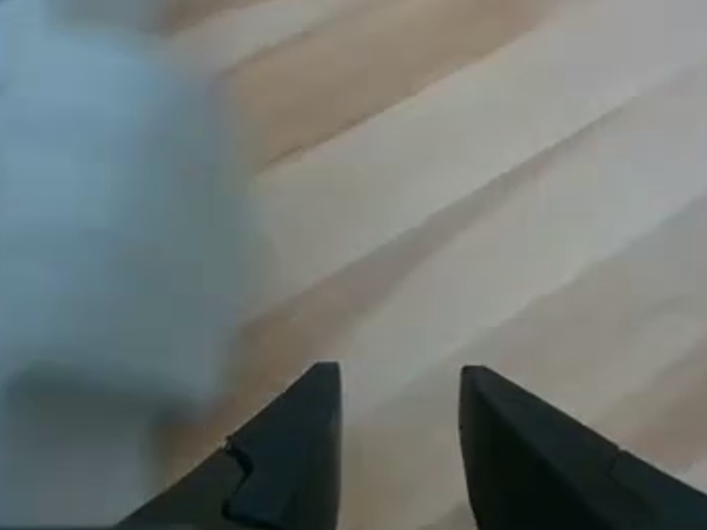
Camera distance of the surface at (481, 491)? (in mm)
Close to 92 millimetres.
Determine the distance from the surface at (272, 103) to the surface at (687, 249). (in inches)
Roughly 6.8 inches in a straight line.
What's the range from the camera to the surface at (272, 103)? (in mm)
About 254 millimetres from the camera.
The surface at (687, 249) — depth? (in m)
Approximately 0.265 metres.
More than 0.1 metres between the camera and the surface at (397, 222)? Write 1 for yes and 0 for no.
1
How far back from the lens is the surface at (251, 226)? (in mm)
244 millimetres from the camera.
